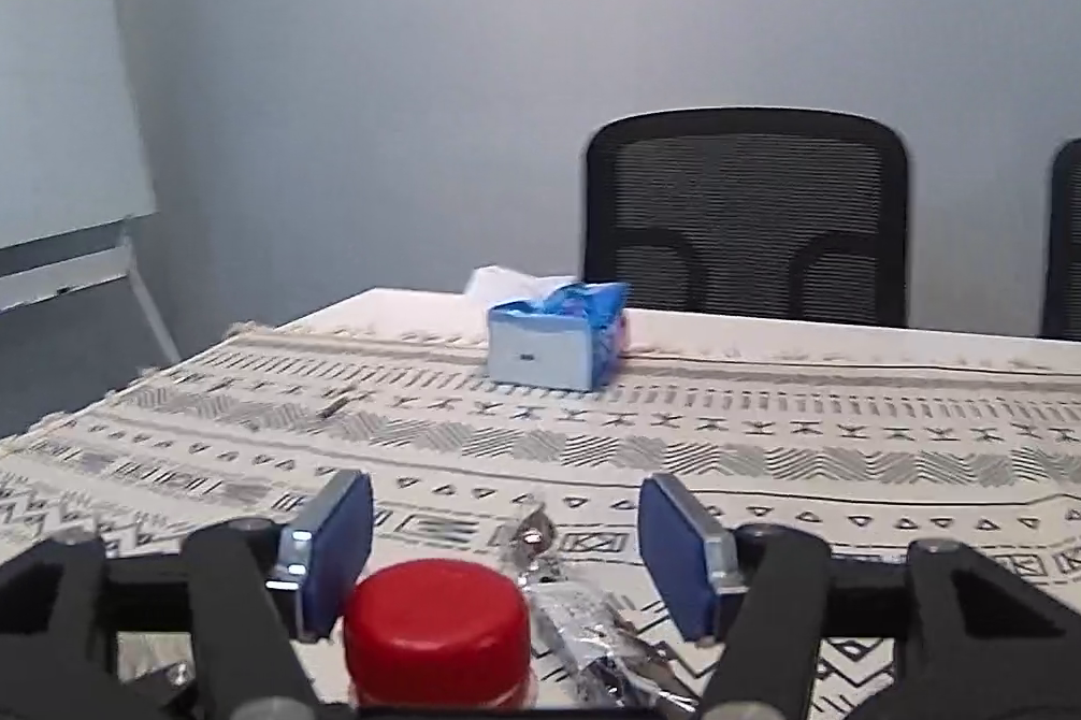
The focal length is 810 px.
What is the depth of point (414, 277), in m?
2.06
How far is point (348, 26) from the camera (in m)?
1.99
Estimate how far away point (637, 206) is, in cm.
112.8
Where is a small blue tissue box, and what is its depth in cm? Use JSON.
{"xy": [564, 341], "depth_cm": 74.9}
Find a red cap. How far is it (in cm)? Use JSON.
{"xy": [433, 632], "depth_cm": 11.0}
